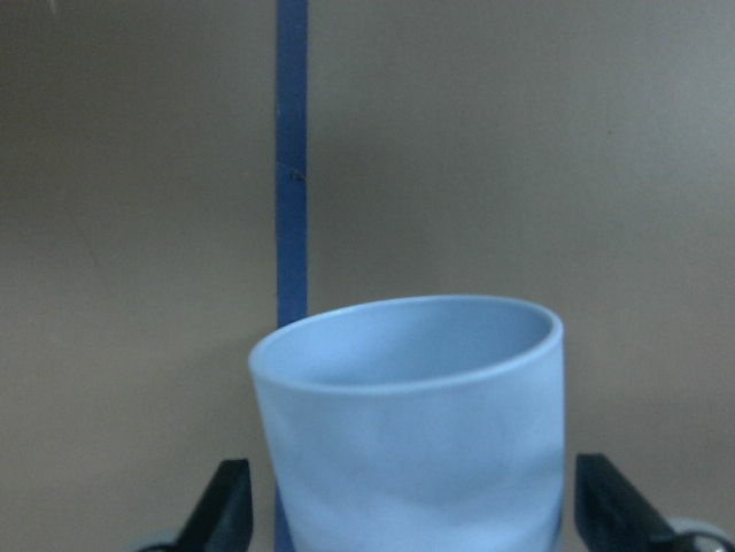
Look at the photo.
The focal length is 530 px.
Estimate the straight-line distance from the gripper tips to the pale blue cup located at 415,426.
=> 1.2 inches
